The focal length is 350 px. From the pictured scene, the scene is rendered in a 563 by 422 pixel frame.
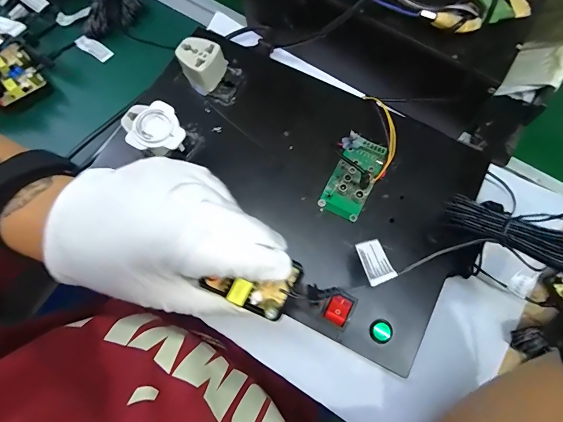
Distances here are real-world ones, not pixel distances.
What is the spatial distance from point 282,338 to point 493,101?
36.8 centimetres

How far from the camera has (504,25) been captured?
0.308 metres

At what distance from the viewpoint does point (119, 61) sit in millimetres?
476

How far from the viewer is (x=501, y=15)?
30.3 cm

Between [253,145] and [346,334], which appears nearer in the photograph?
[346,334]

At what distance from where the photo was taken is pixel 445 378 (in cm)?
30.6

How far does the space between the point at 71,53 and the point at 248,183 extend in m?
0.312

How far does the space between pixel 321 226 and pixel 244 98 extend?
16.0 centimetres

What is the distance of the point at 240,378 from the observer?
330 millimetres

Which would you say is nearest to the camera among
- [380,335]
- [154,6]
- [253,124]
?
[380,335]

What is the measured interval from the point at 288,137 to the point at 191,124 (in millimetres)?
99

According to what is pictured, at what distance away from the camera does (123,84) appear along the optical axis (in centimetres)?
48.3

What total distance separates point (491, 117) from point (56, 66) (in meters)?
0.534

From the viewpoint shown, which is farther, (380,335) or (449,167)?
(449,167)

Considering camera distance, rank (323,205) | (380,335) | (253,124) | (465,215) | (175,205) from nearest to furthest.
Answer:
(175,205), (465,215), (380,335), (323,205), (253,124)

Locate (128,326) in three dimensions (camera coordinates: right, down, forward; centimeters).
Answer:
(-12.3, 9.4, 30.0)

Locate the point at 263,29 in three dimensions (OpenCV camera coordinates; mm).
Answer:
(-21, -222, 433)

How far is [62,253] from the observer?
197 mm

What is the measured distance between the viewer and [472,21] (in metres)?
0.299

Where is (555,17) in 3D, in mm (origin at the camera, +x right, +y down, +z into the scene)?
(337, -238, 396)

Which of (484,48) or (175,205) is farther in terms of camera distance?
(484,48)

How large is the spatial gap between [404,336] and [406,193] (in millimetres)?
132

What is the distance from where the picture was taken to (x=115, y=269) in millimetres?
192
